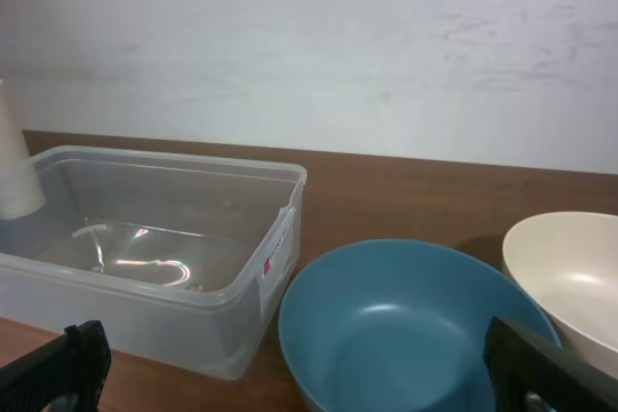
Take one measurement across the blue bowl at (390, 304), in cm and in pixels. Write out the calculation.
True size ~ 16.5 cm
Edge pixels: (279, 325), (551, 325)
Size in pixels = 551 - 279 = 272 px
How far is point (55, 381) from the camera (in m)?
0.07
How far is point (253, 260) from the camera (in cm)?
24.7
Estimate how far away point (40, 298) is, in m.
0.28
